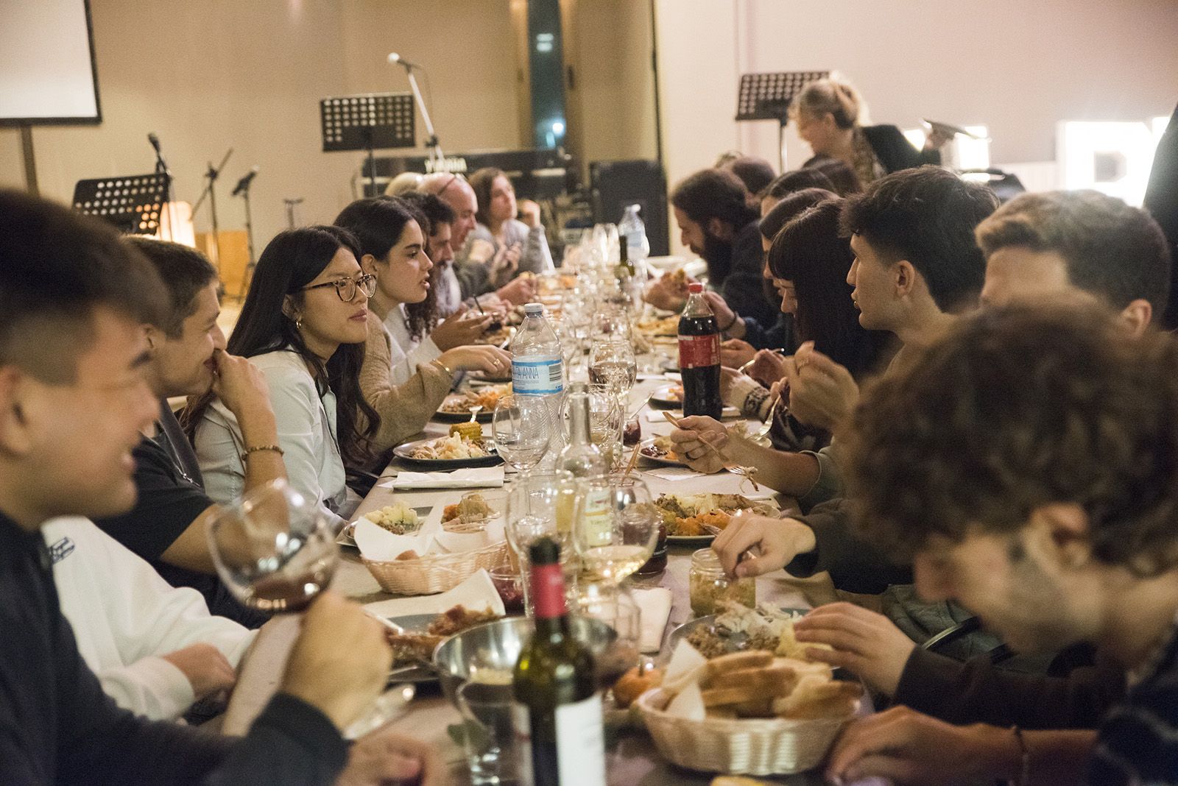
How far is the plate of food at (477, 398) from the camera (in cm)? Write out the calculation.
Edges: (437, 410), (511, 394)
True size ≈ 21.9 cm
Size in the image = √((511 − 437)² + (410 − 394)²) = 76 px
Focal length ≈ 1140 px
Depth = focal length × true size ÷ size in the image = 1140 × 21.9 ÷ 76 = 328.5 cm
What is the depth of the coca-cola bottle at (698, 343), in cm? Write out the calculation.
Edges: (696, 283), (702, 415)
True size ≈ 34.1 cm
Size in the image = √((702 − 696)² + (415 − 283)²) = 132 px
Depth = focal length × true size ÷ size in the image = 1140 × 34.1 ÷ 132 = 294.5 cm
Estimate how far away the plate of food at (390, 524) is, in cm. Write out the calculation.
Edges: (337, 534), (430, 511)
True size ≈ 16.7 cm
Size in the image = √((430 − 337)² + (534 − 511)²) = 96 px
Depth = focal length × true size ÷ size in the image = 1140 × 16.7 ÷ 96 = 198.3 cm
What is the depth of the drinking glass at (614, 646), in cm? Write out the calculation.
Edges: (605, 584), (605, 687)
True size ≈ 11.4 cm
Size in the image = 687 − 584 = 103 px
Depth = focal length × true size ÷ size in the image = 1140 × 11.4 ÷ 103 = 126.2 cm
